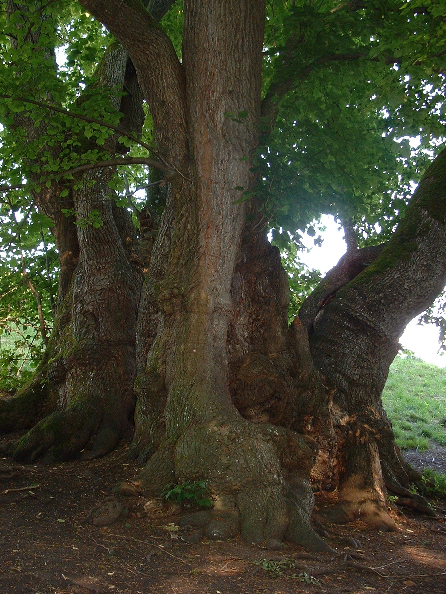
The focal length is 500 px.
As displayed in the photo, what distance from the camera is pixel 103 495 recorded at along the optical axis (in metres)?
4.89

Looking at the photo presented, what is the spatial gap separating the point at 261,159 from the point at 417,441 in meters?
7.40

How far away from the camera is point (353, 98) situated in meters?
7.38

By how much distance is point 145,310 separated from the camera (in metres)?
6.23

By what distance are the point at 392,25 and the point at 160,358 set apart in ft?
15.2

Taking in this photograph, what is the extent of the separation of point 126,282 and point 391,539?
15.3 feet

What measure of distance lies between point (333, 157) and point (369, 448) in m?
3.36

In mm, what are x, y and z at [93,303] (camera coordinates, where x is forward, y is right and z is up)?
(7102, -1834, -97)

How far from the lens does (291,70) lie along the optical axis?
606cm

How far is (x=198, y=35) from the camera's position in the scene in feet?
17.4

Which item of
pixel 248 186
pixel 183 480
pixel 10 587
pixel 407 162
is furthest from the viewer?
pixel 407 162

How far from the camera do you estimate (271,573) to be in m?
3.44

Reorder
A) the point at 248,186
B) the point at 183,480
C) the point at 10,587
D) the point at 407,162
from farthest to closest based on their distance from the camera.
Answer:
the point at 407,162 > the point at 248,186 > the point at 183,480 > the point at 10,587

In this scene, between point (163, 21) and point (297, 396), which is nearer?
point (297, 396)

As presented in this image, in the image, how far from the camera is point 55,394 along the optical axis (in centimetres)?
733

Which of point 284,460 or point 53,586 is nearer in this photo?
point 53,586

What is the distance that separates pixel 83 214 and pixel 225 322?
3094 millimetres

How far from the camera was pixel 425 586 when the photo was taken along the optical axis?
3543 mm

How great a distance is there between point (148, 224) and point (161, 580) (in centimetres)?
581

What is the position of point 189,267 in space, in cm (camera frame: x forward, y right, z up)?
(528, -35, 31)

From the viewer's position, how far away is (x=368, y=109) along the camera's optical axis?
20.2 ft

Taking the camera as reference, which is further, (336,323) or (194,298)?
(336,323)

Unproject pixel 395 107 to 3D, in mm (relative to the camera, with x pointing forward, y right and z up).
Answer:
(6031, 2070, 2275)
